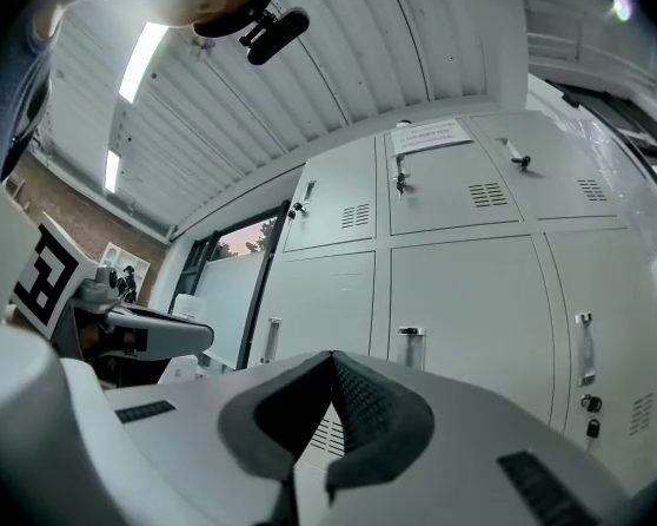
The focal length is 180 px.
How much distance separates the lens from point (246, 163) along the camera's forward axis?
1.805m

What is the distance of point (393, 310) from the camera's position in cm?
27.6

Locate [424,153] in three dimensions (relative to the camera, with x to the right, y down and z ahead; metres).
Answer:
(0.246, -0.284, 0.384)

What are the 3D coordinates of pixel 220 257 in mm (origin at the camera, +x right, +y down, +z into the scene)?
(-1565, -78, 2391)

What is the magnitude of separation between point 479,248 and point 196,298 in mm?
1693

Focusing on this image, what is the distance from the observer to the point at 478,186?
0.280 metres

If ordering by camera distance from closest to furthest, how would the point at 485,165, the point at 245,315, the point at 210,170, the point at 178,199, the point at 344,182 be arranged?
the point at 485,165 < the point at 344,182 < the point at 245,315 < the point at 210,170 < the point at 178,199

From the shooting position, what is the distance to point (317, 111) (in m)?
1.268

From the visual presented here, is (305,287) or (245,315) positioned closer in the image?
(305,287)

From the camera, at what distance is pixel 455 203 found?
0.294m

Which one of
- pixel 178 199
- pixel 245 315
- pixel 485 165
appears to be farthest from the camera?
pixel 178 199

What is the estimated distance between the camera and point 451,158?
33.9 cm

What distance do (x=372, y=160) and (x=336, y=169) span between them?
0.123 m

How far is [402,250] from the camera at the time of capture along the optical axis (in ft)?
1.028

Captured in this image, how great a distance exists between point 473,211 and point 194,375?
1832 millimetres

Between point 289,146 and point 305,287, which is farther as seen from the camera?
point 289,146

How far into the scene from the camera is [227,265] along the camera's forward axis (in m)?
2.159

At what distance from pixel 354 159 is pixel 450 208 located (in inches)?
13.40

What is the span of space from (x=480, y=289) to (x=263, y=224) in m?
2.226

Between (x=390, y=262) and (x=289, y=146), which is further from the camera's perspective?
(x=289, y=146)

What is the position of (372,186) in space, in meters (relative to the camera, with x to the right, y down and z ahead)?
(0.110, -0.192, 0.420)

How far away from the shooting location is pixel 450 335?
0.218m

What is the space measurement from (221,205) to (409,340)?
2618 millimetres
